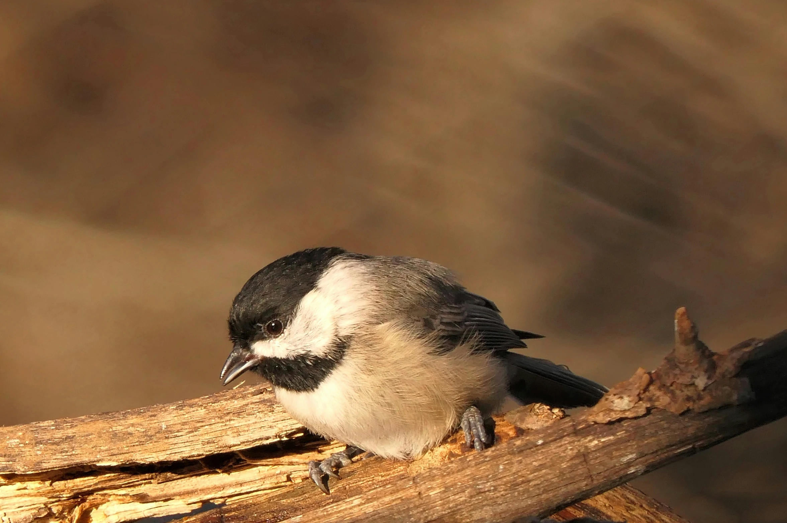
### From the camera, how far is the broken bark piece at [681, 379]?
About 237mm

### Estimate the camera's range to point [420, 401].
About 285mm

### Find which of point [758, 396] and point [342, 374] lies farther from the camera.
Point [342, 374]

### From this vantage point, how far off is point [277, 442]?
About 319mm

